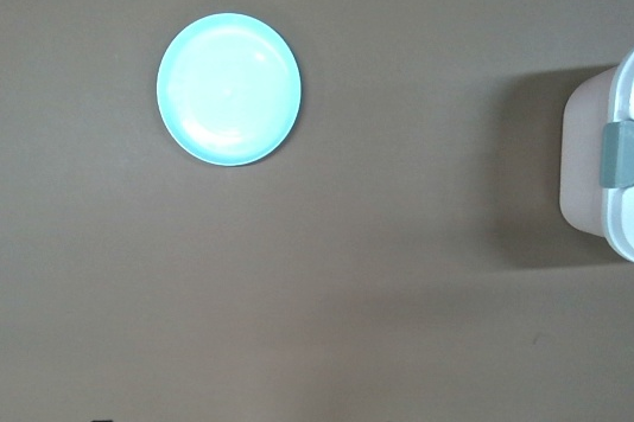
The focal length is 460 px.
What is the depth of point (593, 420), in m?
0.68
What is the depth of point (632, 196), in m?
0.46
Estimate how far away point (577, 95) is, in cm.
55.3
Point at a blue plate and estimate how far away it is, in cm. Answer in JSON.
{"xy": [229, 85], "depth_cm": 59.5}
